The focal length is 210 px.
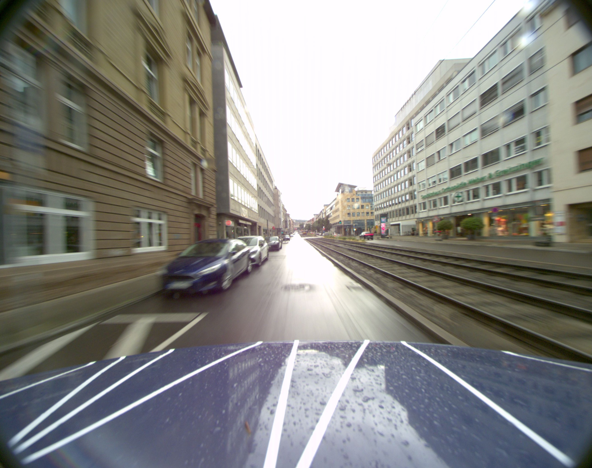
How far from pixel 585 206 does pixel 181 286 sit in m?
23.5

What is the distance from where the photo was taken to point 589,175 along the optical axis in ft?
43.0

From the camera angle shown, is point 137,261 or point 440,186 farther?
point 440,186

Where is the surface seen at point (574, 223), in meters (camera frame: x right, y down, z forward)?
(19.00, -0.88, 14.25)

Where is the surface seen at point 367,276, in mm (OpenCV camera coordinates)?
(2662, 1526, 7831)

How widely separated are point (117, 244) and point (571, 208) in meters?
26.1

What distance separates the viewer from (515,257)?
11.3 m

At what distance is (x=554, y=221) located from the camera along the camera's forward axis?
1498 centimetres

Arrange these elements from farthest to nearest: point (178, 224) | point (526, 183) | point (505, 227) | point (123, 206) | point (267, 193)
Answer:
point (267, 193)
point (505, 227)
point (526, 183)
point (178, 224)
point (123, 206)

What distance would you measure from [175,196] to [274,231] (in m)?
44.1

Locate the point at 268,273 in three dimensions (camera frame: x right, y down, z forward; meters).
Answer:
(-1.28, 1.63, 9.22)

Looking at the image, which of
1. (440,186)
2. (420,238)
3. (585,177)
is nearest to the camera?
(585,177)

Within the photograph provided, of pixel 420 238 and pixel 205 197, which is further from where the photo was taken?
pixel 420 238

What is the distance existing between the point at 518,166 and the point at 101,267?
97.2ft

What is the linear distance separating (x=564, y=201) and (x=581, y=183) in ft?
4.30

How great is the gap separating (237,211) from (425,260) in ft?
52.4

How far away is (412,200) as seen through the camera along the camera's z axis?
161ft

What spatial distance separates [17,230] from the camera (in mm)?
3326

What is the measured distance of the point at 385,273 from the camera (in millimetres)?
8721

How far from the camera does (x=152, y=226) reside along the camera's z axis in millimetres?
8974

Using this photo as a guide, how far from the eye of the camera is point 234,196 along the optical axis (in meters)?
19.5

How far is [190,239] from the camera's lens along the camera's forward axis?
11661 millimetres

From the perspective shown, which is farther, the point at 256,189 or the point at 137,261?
the point at 256,189
